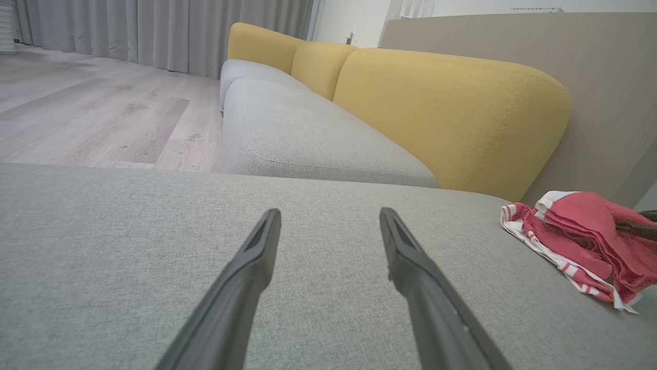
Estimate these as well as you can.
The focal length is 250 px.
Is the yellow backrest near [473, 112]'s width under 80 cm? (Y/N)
Y.
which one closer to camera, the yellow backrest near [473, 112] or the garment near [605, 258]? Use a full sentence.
Depth-wise, of the yellow backrest near [473, 112] and the garment near [605, 258], the nearer is the garment.
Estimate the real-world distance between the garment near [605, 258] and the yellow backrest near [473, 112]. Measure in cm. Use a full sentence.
The garment near [605, 258] and the yellow backrest near [473, 112] sit about 50.0 cm from each other.
